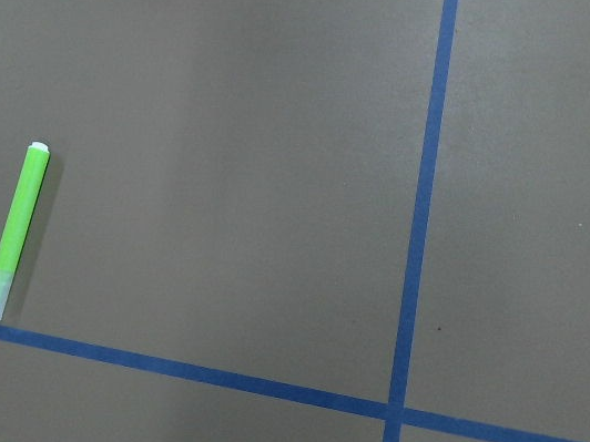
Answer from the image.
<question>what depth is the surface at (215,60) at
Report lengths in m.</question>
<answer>0.392</answer>
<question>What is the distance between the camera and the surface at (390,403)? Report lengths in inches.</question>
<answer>13.0</answer>
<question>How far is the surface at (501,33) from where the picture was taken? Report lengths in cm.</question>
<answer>37.7</answer>
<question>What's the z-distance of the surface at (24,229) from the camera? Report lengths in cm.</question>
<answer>36.8</answer>
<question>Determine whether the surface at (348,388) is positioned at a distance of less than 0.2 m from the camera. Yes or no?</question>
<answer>no</answer>
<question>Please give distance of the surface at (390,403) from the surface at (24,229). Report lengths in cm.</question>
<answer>28.4</answer>
